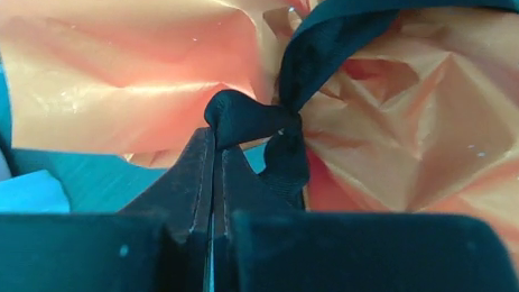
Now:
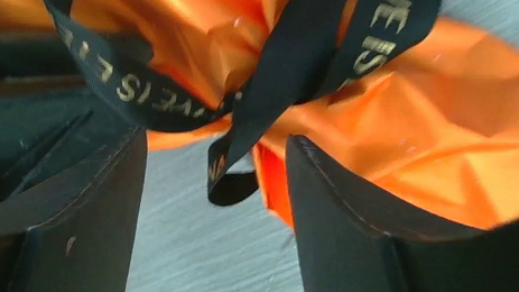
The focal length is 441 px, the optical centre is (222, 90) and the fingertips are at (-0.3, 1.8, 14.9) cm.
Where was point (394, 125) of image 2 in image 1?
[458, 125]
